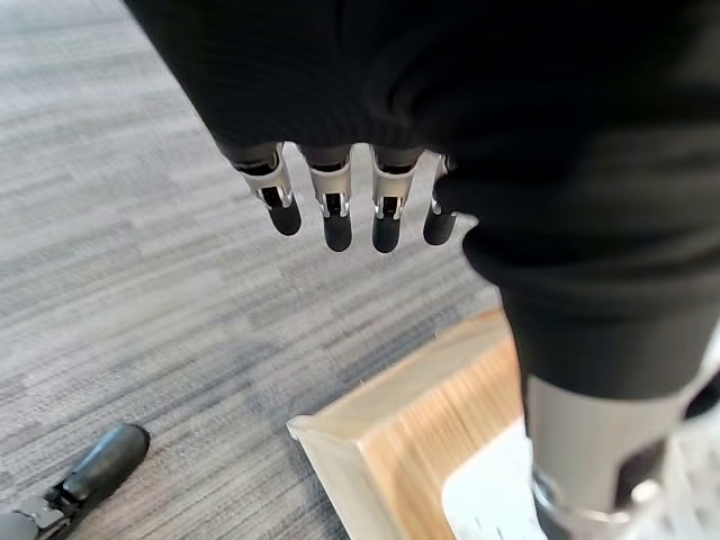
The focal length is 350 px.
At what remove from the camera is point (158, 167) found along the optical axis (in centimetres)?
61.2

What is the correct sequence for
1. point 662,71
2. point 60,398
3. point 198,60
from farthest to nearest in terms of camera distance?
point 60,398 → point 198,60 → point 662,71

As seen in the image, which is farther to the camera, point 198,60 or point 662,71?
point 198,60

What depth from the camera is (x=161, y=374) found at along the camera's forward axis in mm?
525

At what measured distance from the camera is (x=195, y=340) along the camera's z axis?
549 mm

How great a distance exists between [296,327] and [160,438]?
24.7 cm

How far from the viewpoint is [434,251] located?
2.367ft

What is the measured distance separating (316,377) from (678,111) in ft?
1.89

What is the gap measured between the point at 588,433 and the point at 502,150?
52 millimetres

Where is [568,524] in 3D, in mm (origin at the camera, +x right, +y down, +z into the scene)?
(46, 54, 79)

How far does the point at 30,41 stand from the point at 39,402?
2.071 feet

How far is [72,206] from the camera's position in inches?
21.96

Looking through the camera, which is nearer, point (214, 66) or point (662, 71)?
point (662, 71)

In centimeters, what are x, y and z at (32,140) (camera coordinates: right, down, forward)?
(-54.8, -24.5, 56.6)

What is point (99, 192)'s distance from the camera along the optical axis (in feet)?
1.88

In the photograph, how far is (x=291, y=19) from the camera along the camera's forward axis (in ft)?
0.17

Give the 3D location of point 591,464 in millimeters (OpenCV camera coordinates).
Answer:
(43, 33, 67)

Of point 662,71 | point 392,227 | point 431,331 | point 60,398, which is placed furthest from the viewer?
point 431,331

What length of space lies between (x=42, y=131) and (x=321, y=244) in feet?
1.62

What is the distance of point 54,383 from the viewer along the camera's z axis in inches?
19.19

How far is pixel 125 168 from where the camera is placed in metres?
0.60

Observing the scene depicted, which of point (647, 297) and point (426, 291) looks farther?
point (426, 291)
